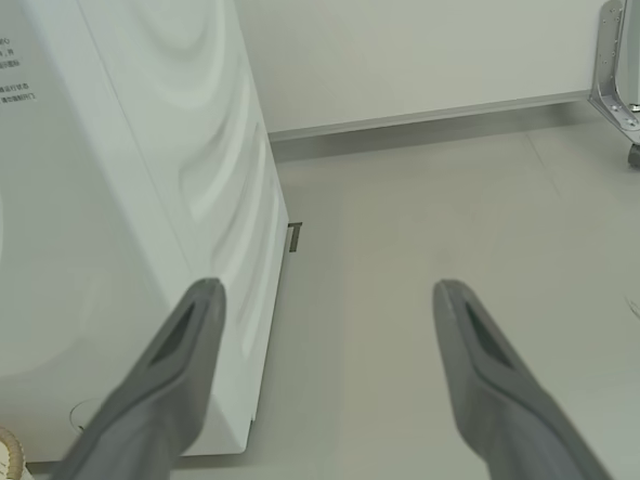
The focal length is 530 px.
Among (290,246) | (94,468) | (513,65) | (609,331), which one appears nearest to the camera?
(94,468)

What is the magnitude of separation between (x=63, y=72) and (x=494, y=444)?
1.114 ft

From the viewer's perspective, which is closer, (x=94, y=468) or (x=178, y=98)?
(x=94, y=468)

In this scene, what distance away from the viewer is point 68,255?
40.3 centimetres

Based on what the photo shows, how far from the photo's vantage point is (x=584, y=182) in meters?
0.962

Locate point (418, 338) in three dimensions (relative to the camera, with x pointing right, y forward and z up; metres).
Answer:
(0.131, 0.711, -0.134)

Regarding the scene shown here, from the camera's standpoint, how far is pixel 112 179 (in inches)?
14.57

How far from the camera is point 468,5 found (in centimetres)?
102.6

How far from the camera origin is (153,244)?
41.5 cm

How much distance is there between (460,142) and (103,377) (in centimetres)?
93.5

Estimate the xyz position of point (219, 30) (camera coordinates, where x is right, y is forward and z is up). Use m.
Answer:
(-0.125, 0.671, 0.254)

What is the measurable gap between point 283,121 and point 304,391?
26.73 inches

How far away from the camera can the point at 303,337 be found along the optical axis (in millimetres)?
757

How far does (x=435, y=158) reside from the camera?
45.35 inches

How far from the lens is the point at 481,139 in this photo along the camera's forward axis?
1.188m

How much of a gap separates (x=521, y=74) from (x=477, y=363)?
3.685ft

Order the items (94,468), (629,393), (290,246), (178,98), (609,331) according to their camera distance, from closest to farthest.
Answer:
(94,468) < (178,98) < (629,393) < (609,331) < (290,246)

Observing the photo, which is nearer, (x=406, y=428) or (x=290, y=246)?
(x=406, y=428)

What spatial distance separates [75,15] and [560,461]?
382 mm

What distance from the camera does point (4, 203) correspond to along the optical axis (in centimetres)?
37.8

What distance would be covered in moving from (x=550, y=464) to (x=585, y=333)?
67.1cm

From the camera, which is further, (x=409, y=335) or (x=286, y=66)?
(x=286, y=66)

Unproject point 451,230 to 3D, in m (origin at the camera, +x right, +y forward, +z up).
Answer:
(0.220, 0.914, 0.015)
